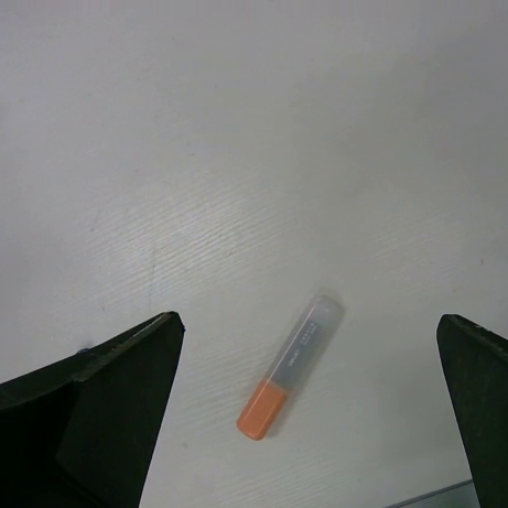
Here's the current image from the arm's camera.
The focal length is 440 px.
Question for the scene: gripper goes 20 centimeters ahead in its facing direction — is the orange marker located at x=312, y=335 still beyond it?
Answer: nope
